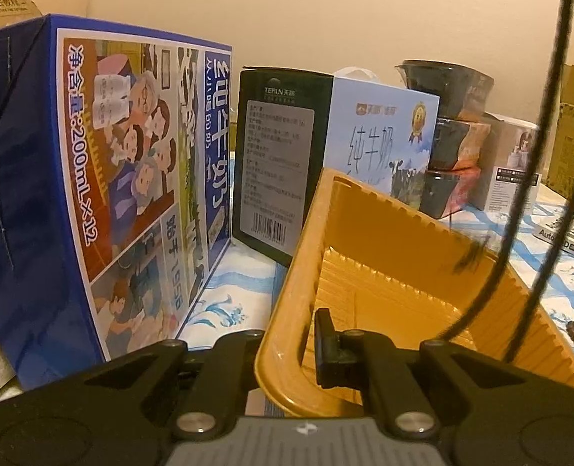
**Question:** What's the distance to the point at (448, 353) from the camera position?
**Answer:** Roughly 83 mm

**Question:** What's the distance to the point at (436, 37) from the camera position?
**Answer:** Roughly 1099 mm

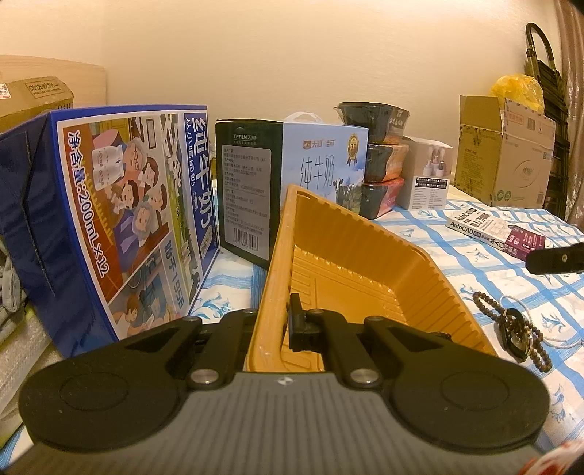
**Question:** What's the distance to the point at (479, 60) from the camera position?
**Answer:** Roughly 1007 mm

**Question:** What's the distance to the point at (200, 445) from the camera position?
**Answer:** Roughly 35 mm

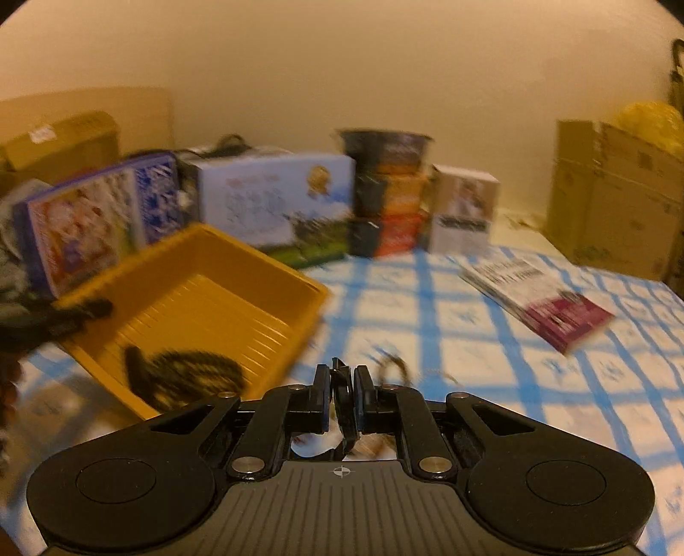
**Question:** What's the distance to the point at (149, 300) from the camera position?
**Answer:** Roughly 350 mm

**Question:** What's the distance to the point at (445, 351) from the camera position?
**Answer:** Roughly 392 mm

